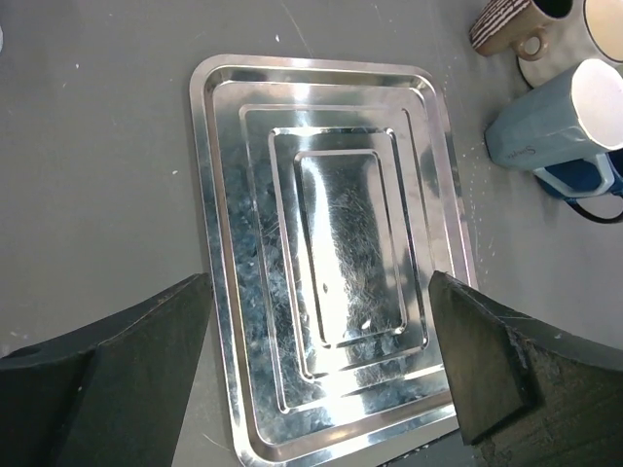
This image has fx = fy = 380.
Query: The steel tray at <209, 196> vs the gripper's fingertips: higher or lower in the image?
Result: higher
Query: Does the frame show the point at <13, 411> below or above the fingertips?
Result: below
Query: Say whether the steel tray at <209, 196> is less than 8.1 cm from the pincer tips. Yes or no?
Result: no
